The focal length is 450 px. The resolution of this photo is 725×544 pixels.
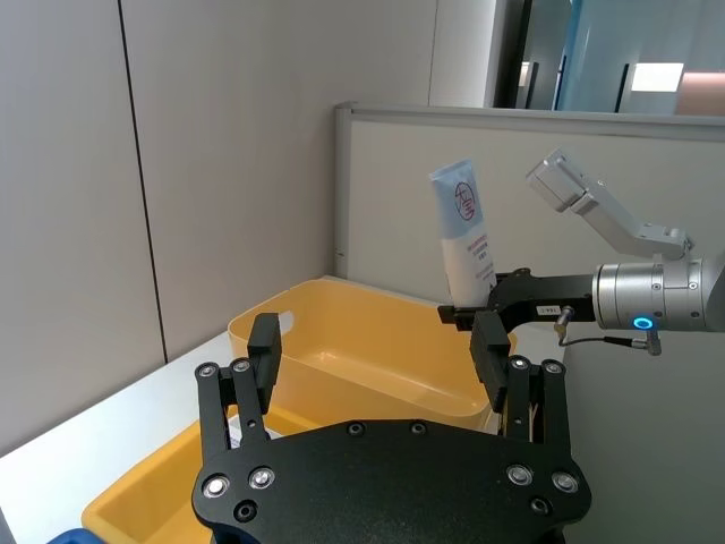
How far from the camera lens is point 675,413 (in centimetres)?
69.1

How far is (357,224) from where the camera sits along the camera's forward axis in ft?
2.913

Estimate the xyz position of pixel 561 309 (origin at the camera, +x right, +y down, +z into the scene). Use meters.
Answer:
(0.179, 0.033, 0.398)

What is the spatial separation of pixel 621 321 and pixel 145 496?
1.358ft

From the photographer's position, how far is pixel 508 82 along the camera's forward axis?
2177 mm

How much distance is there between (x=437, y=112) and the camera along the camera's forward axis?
0.737m

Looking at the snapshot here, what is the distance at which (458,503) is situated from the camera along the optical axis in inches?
4.07

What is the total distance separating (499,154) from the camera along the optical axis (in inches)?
28.01

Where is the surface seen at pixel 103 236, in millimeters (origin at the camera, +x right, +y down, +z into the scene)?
(-270, -38, 464)

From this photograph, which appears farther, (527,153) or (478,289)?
(527,153)

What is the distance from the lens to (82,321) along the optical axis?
0.471 metres

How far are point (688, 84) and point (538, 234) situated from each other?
229.9 cm

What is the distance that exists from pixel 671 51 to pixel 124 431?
284.4cm

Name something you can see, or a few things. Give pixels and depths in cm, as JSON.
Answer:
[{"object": "blue light", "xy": [644, 322], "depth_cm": 36.2}]

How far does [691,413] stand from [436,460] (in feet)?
2.518

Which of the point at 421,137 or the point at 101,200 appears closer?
the point at 101,200

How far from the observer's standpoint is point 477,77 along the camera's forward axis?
1470 mm
